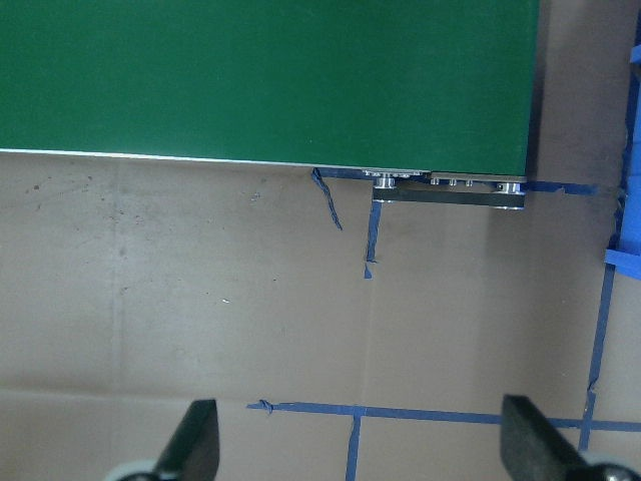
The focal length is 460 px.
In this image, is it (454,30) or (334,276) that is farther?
(334,276)

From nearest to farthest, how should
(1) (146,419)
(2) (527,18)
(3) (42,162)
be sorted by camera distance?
(2) (527,18)
(3) (42,162)
(1) (146,419)

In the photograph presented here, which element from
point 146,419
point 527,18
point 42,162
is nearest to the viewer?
point 527,18

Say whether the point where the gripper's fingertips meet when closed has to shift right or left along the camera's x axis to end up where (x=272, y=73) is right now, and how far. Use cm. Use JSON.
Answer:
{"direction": "left", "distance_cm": 5.4}

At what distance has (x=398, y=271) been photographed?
459 mm

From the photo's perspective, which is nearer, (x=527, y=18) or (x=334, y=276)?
(x=527, y=18)

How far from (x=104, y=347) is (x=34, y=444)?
132mm

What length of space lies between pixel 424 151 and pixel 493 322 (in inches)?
7.83

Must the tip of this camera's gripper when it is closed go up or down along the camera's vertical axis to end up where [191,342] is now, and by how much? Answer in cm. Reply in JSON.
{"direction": "down", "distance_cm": 4.6}

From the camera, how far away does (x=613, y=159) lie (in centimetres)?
44.8

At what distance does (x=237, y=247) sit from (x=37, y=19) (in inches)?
9.82

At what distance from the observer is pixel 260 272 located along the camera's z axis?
45.9cm

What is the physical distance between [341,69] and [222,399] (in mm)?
338

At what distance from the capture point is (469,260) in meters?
0.458

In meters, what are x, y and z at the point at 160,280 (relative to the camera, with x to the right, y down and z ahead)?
(-0.165, 0.042, 0.460)

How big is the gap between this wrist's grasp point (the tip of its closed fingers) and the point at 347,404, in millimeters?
334

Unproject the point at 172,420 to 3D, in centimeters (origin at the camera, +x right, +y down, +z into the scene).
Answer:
(-15.8, 18.8, 47.6)

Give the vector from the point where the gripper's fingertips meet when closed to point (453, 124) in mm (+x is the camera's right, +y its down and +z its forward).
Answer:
(92, -151, 215)

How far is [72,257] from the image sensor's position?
45.6 cm

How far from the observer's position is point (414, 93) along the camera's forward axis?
0.372m

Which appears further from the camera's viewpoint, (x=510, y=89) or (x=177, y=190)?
(x=177, y=190)

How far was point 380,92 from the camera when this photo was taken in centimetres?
37.2

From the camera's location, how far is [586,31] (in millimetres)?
435

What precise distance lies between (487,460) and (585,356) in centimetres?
14.7

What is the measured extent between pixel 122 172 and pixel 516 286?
402mm

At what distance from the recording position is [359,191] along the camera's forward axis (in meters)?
0.450

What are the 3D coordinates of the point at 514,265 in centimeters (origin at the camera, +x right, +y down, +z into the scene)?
(18.6, 2.7, 45.9)
